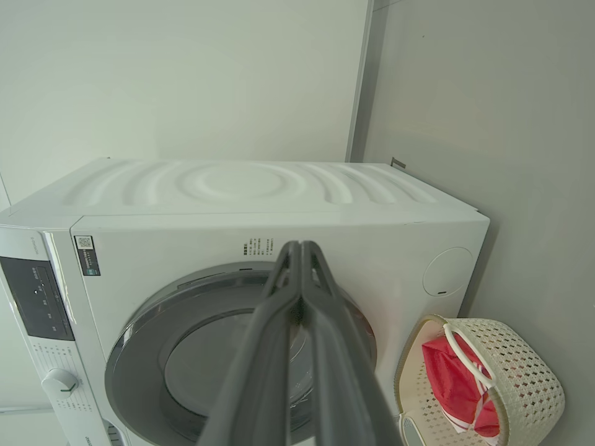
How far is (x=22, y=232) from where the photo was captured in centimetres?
34.9

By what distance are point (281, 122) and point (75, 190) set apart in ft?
1.823

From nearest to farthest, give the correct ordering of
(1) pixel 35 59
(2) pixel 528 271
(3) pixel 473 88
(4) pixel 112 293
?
(4) pixel 112 293
(2) pixel 528 271
(3) pixel 473 88
(1) pixel 35 59

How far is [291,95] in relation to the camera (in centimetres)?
85.7

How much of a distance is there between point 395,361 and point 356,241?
299 millimetres

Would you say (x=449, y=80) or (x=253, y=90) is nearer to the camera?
(x=449, y=80)

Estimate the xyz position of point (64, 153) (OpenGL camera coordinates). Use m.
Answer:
(-0.611, 0.182, -0.766)

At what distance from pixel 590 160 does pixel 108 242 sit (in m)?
0.596

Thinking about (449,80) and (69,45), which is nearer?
(449,80)

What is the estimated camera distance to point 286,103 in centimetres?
86.1

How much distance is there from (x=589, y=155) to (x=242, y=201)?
45.0cm

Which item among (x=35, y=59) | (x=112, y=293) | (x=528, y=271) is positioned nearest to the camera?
(x=112, y=293)

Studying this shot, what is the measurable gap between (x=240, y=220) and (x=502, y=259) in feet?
1.362

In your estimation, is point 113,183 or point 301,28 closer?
point 113,183

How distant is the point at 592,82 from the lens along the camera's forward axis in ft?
1.172

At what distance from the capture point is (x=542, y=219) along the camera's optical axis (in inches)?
16.90

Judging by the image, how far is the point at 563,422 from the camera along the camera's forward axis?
0.400 meters

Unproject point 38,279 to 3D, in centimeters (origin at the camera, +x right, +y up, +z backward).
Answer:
(-33.2, -7.2, -37.2)

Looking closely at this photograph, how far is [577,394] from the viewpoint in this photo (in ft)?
1.282

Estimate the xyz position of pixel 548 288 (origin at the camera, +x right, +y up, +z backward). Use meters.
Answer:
(0.348, -0.092, -0.427)

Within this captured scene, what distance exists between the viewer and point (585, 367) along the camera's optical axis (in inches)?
15.20

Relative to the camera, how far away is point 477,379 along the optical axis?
42.0 cm
